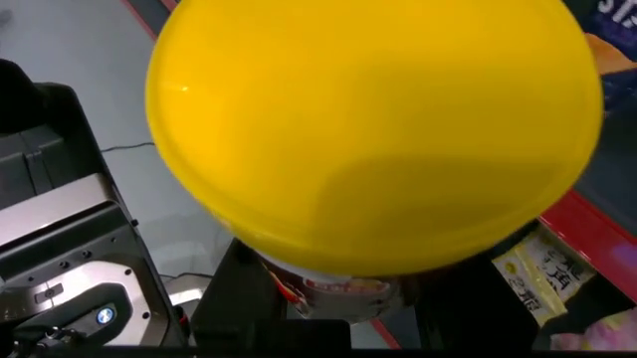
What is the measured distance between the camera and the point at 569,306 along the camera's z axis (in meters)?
0.624

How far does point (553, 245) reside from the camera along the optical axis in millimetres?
671

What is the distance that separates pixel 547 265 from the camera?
0.651 metres

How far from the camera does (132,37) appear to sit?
1822 millimetres

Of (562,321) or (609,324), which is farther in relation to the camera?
(562,321)

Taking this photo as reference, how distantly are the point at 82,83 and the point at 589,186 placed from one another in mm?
1952

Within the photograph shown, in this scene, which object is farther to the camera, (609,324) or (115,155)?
(115,155)

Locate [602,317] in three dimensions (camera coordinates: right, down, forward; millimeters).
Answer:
(536, 258, 616)

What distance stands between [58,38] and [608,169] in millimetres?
2279

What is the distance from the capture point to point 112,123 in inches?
58.39

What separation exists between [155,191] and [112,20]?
1.220 meters

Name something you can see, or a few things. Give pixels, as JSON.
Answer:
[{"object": "lid", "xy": [373, 118]}]

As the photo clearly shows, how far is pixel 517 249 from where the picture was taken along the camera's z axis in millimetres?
666

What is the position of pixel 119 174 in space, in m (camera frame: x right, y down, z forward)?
(-0.815, -0.023, 1.354)

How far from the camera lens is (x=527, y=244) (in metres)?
0.672

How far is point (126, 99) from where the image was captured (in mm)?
1575

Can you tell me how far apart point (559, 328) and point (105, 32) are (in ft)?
7.540

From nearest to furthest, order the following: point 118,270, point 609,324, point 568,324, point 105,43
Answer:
point 118,270 → point 609,324 → point 568,324 → point 105,43
